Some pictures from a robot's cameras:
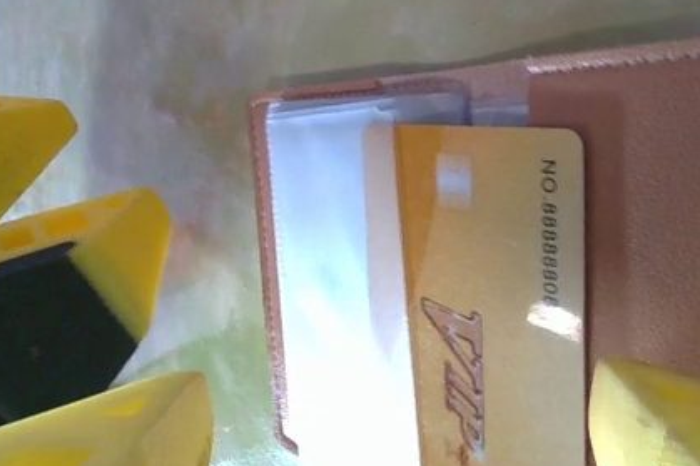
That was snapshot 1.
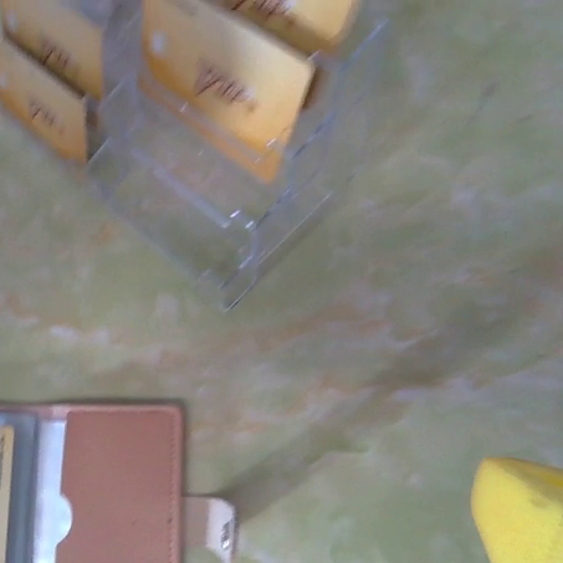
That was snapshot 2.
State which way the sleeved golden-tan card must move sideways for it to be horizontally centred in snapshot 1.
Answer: left
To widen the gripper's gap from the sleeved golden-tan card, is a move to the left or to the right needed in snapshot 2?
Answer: right
